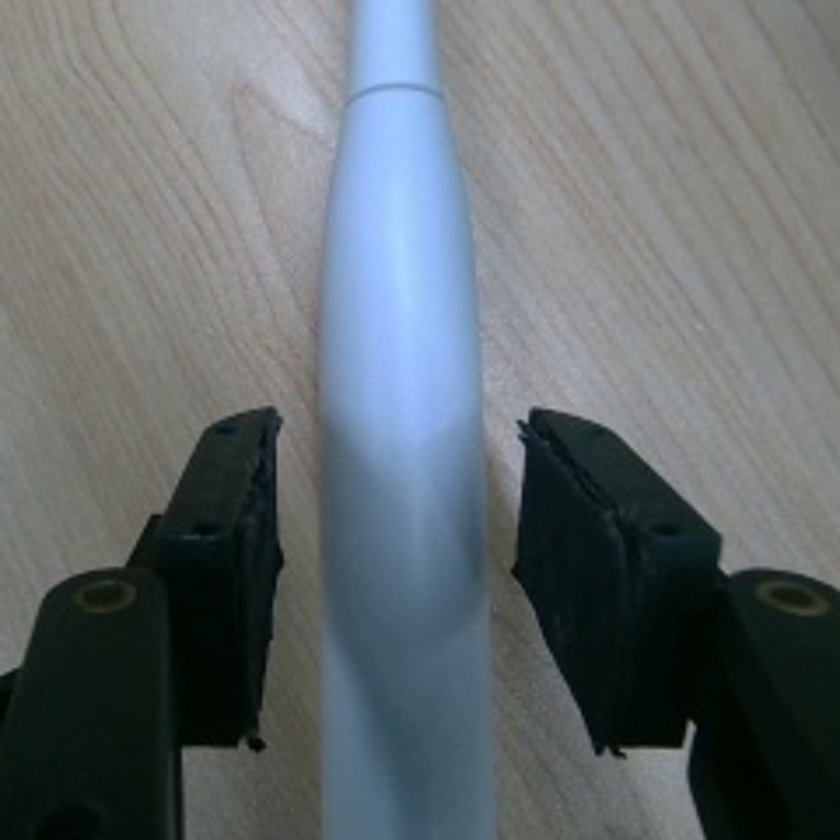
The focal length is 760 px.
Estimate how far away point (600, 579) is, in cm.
7.6
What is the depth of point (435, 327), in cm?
9.4
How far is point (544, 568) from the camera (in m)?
0.090
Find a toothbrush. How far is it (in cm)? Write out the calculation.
Location: (407, 698)
Endpoints: (323, 420), (481, 419)
Size in the image = √((481 − 323)² + (420 − 419)²) = 158 px
Real size ≈ 2.0 cm
Distance from the camera = focal length × real size ÷ size in the image = 760 × 2.0 ÷ 158 = 9.6 cm
